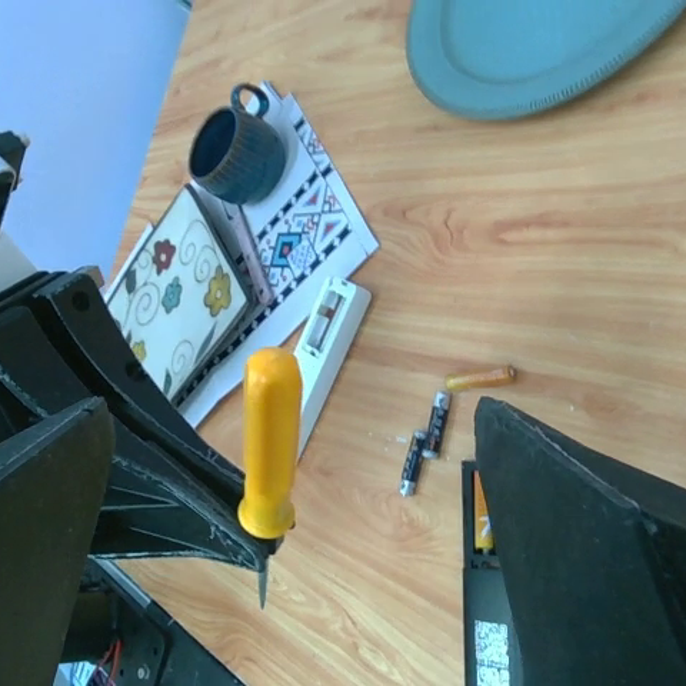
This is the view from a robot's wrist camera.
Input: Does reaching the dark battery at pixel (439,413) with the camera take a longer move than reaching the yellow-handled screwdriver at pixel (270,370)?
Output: yes
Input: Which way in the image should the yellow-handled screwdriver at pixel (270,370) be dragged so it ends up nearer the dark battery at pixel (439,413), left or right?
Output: right
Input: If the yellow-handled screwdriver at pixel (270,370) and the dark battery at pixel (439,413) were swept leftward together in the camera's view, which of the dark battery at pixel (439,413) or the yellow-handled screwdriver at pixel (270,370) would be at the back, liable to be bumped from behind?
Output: the dark battery
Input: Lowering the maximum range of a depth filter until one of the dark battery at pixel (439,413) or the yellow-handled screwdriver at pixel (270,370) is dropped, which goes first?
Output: the dark battery
